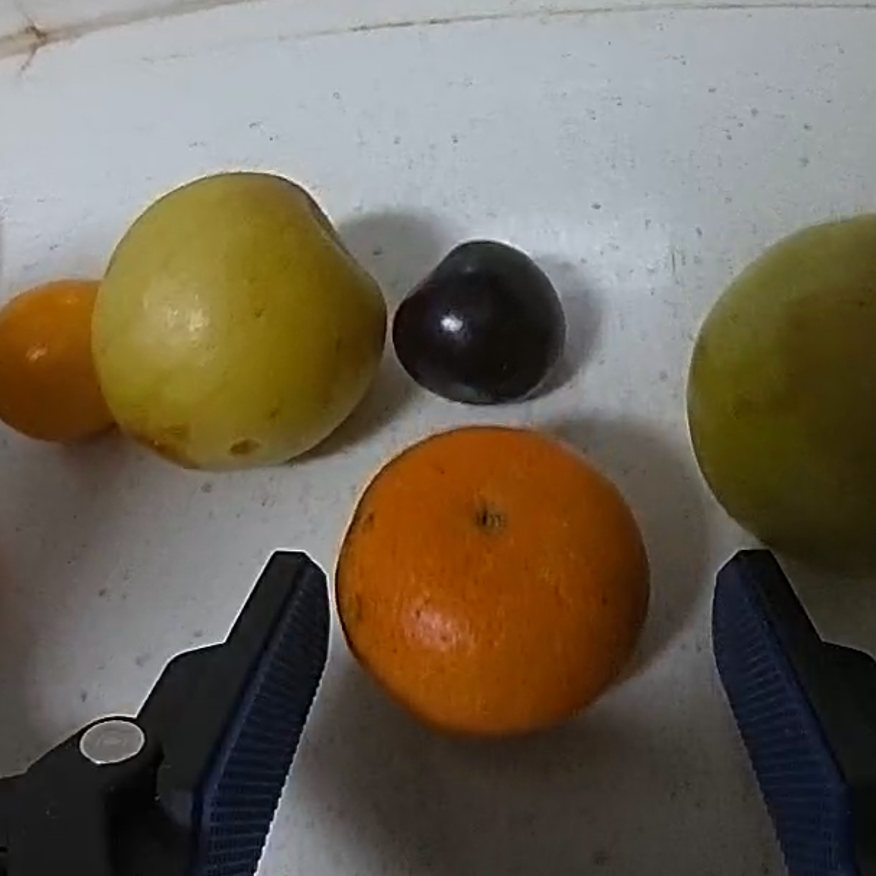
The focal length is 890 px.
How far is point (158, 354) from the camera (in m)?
0.13
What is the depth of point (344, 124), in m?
0.21
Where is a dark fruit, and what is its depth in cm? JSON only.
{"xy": [478, 331], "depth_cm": 14.0}
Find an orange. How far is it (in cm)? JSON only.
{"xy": [494, 572], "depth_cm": 10.1}
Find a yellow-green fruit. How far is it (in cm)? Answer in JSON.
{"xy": [855, 403], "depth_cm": 9.5}
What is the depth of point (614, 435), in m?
0.15
